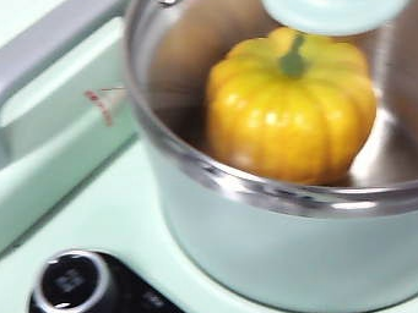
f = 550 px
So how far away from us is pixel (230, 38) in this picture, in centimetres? Its depth is about 27.9 centimetres.
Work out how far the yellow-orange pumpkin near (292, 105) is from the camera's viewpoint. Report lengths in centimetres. Maybe 24.7 centimetres.
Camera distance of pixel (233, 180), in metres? It's roughly 0.178 metres from the lens.
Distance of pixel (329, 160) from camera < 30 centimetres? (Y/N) Y
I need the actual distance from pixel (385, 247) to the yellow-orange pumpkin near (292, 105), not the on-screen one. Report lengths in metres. My estimate is 0.081 metres.
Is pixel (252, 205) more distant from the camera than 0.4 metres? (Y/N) N
